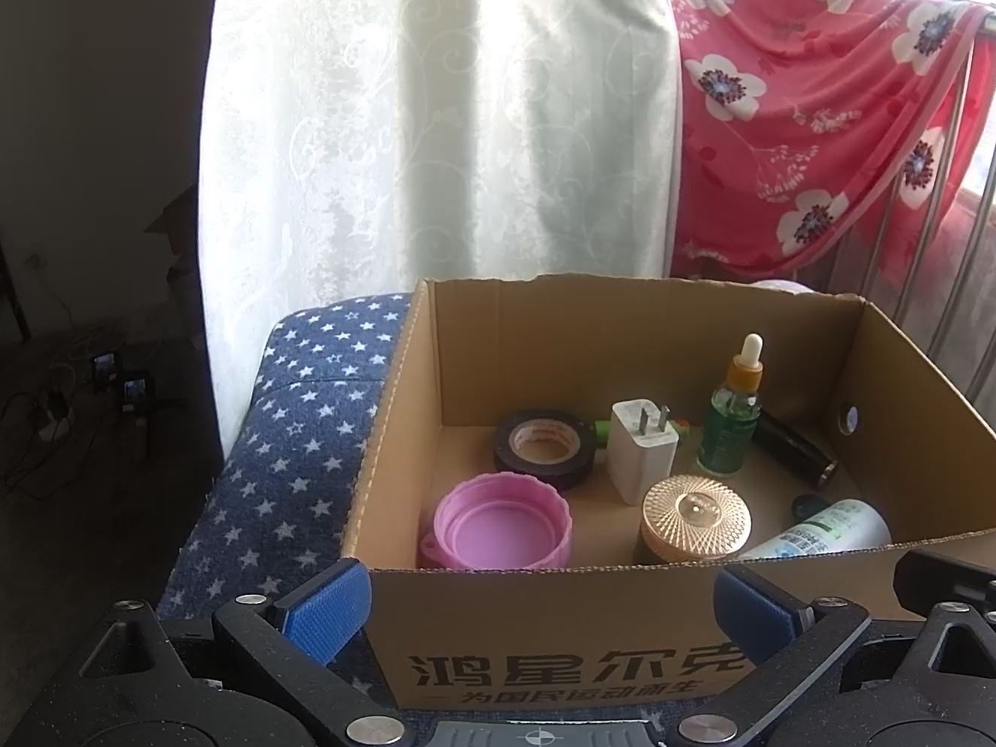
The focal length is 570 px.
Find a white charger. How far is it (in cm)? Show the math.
Position in the image: (642, 437)
Edges: (606, 448), (674, 456)
Size in the image = √((674 − 606)² + (456 − 448)²) = 68 px
Physical size ≈ 4.4 cm
Distance = focal length × physical size ÷ size in the image = 570 × 4.4 ÷ 68 = 36.9 cm
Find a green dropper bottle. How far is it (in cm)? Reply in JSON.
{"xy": [734, 410], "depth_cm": 35.5}
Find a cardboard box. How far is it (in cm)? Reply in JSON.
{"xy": [605, 630], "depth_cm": 19.9}
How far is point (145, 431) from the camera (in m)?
0.985
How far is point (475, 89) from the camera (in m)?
0.775
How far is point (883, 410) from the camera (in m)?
0.351
